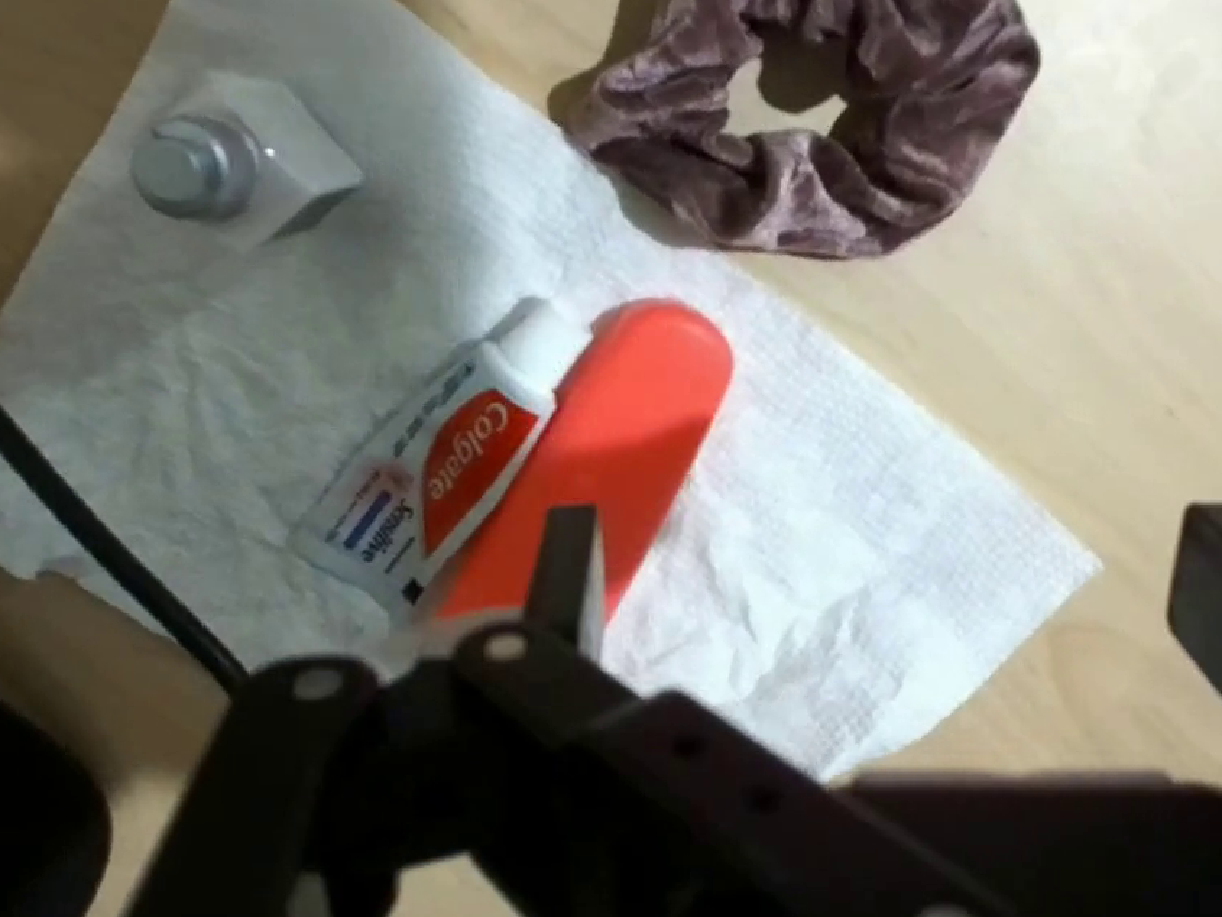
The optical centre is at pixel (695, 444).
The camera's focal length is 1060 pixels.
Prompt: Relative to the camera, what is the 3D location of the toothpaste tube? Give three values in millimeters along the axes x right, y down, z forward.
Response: -76, 15, 284

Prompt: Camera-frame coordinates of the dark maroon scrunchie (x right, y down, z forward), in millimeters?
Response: 25, -61, 259

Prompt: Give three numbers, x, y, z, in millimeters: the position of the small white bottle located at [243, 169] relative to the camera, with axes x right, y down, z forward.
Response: -87, -53, 205

